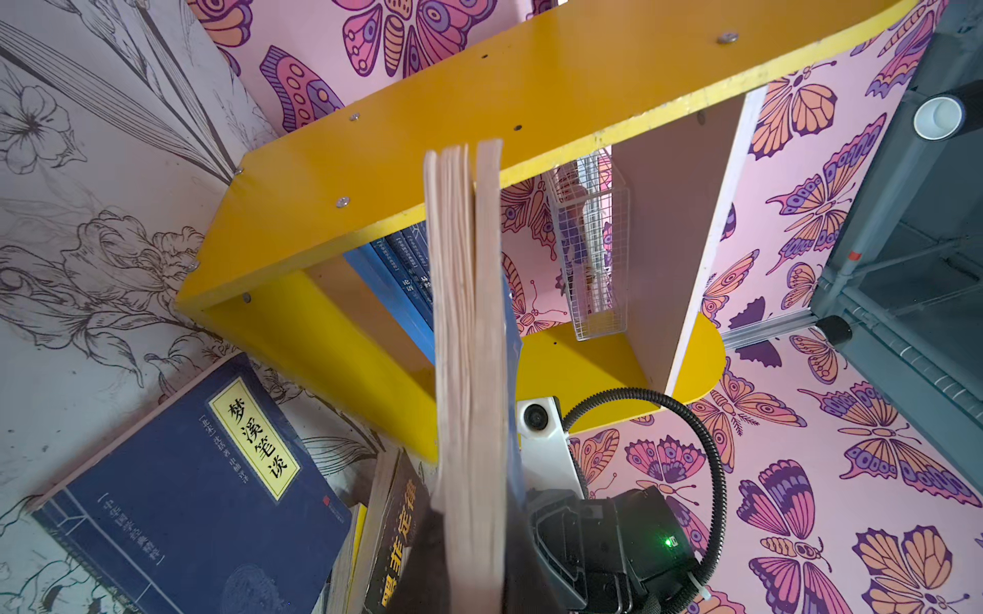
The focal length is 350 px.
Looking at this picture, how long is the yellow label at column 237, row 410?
91 millimeters.
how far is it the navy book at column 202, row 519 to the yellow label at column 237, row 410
67 millimeters.
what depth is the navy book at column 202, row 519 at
220 millimeters.
